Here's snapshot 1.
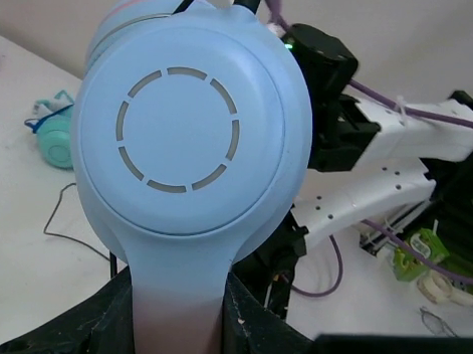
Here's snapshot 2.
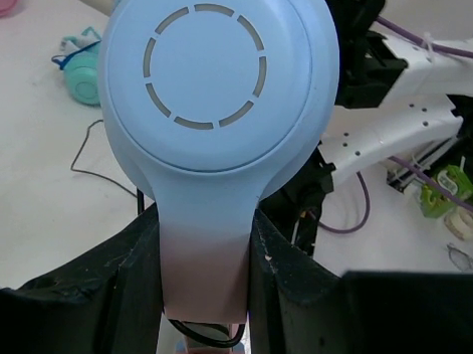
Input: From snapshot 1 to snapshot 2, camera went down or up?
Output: down
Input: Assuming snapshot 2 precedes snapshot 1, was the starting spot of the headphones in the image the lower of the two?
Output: no
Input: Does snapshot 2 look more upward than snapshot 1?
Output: no
